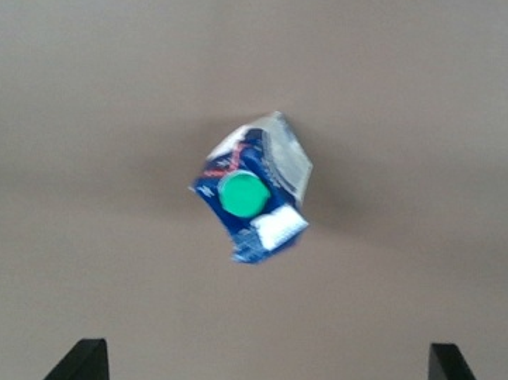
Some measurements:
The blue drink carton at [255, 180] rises 7 in from the work surface.
